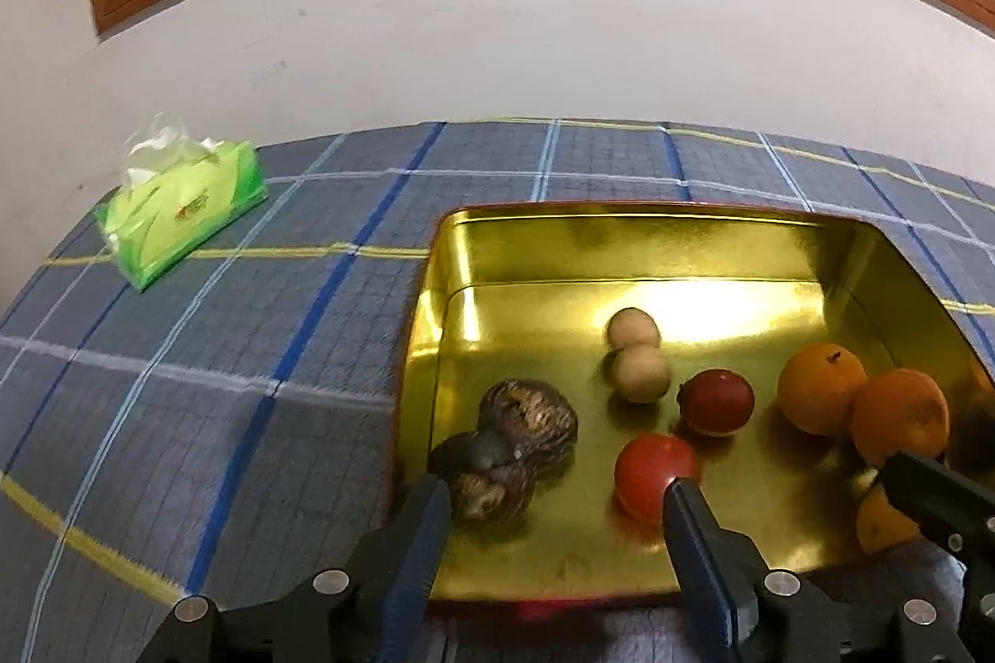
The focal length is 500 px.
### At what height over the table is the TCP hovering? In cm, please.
4.7cm

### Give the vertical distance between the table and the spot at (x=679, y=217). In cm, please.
4.2cm

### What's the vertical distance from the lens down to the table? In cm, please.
16.6cm

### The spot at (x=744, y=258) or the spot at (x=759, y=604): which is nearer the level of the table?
the spot at (x=744, y=258)

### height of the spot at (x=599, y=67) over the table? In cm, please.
2.6cm

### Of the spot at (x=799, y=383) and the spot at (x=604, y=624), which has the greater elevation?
the spot at (x=799, y=383)

